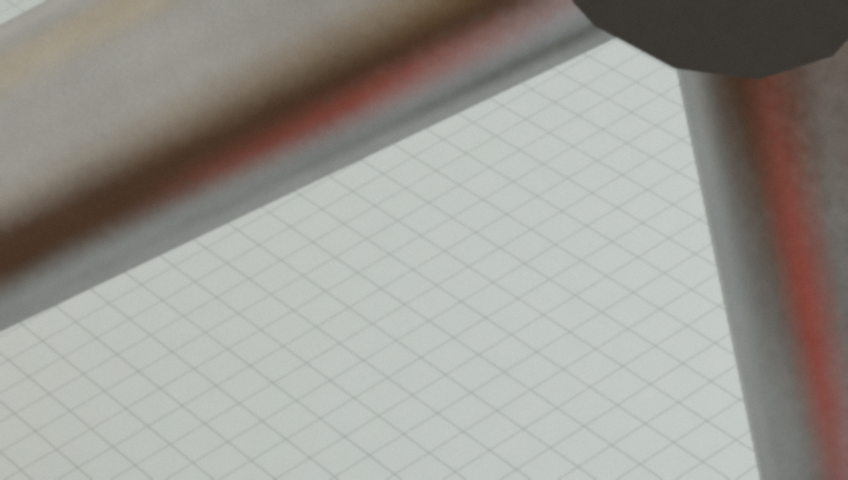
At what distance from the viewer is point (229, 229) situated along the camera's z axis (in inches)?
51.15

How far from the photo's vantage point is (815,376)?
2.699 ft

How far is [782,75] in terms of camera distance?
766 millimetres

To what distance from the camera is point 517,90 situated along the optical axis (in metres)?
1.347

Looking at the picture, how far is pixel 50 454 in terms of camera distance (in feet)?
3.922

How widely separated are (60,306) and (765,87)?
0.562 metres

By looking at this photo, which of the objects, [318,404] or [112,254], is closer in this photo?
[112,254]

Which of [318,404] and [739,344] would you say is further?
[318,404]

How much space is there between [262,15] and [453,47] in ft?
0.164

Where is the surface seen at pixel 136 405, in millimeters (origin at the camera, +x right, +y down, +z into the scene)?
(-114, 66, 1211)

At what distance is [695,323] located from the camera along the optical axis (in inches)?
46.90

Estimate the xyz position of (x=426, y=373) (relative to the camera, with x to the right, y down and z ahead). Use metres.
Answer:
(0.001, 0.052, 1.195)

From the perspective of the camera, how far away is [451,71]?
778 millimetres

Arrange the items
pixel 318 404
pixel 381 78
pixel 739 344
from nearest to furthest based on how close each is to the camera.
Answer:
pixel 381 78, pixel 739 344, pixel 318 404

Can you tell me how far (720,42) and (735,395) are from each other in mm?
421

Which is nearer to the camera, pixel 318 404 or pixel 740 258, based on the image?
pixel 740 258

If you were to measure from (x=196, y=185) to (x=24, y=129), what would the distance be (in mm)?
48

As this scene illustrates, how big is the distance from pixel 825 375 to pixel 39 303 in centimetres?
21.6

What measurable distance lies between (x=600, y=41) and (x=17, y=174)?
15.9 centimetres

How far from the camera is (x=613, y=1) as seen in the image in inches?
29.71

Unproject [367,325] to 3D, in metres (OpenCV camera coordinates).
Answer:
(-0.023, 0.034, 1.227)

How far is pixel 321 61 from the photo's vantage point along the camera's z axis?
2.551 feet

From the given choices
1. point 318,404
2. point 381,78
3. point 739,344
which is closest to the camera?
point 381,78
